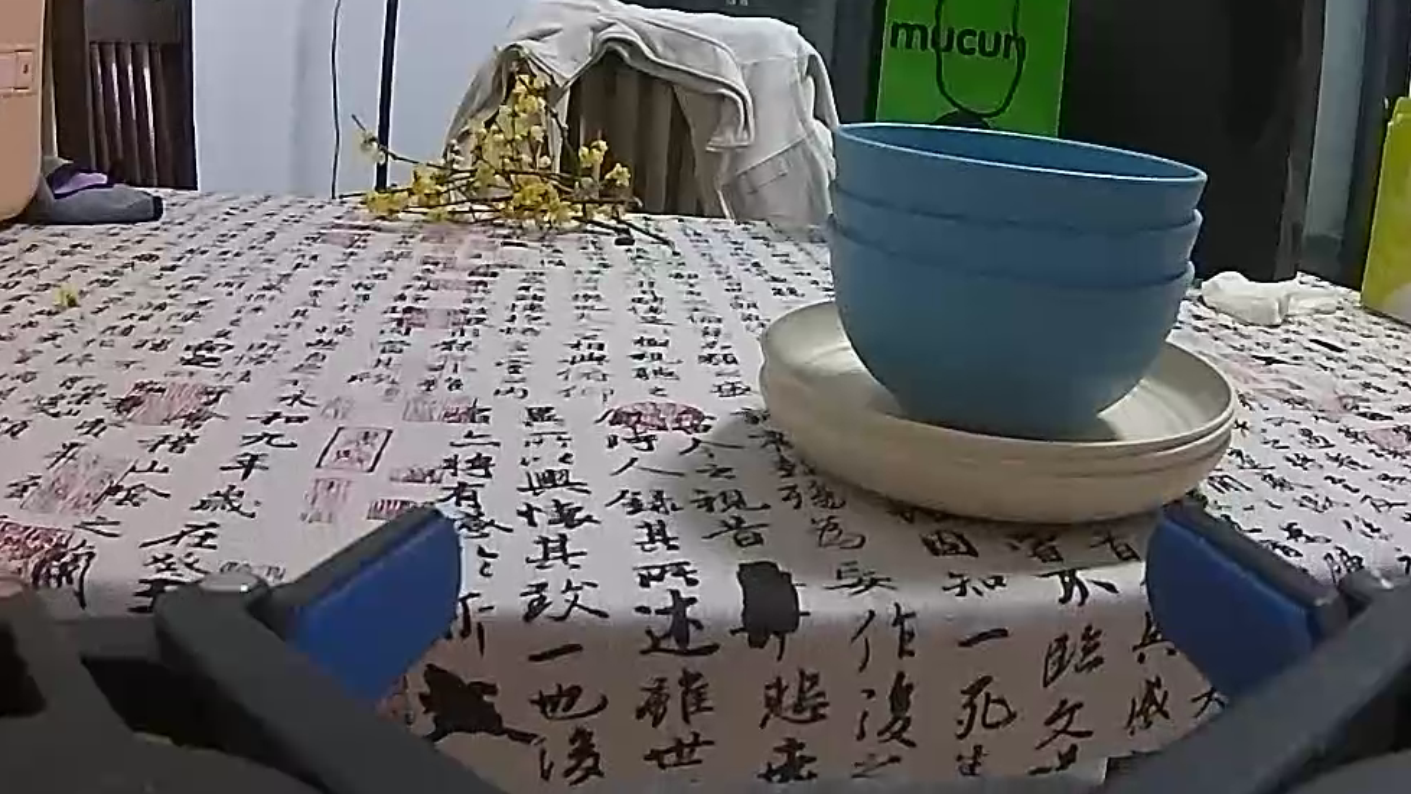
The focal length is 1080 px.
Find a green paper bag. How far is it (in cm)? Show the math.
Location: (973, 42)
Edges: (880, 38), (1064, 55)
Span in the image = √((1064 − 880)² + (55 − 38)²) = 185 px
True span ≈ 17.7 cm
Depth = focal length × true span ÷ span in the image = 1080 × 17.7 ÷ 185 = 103.3 cm
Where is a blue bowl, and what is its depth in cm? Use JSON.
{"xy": [997, 355], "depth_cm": 37.6}
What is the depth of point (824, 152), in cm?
171.3
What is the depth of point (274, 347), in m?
0.505
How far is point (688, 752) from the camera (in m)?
0.295
